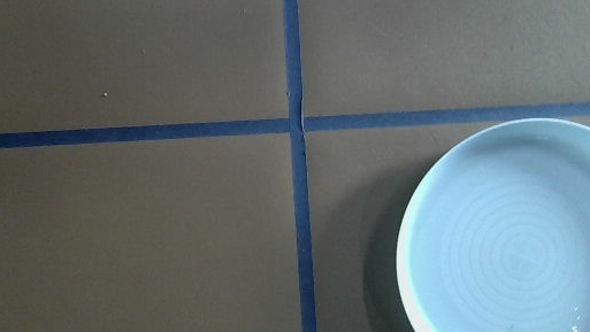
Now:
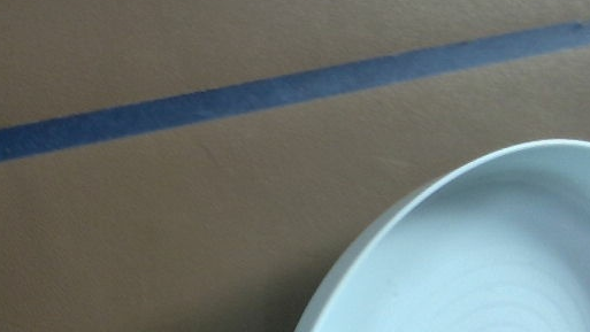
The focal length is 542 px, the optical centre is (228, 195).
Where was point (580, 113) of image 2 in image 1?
out of view
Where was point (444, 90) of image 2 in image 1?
out of view
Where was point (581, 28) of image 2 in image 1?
out of view
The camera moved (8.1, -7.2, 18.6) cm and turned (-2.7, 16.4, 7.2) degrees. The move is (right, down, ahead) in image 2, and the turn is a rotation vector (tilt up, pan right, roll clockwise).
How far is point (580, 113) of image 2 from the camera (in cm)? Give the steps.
Match in image 1: out of view, so can't triangulate
Depth by eye: about 23.9 cm
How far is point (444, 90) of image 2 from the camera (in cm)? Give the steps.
Match in image 1: out of view, so can't triangulate
Depth by eye: about 22.5 cm
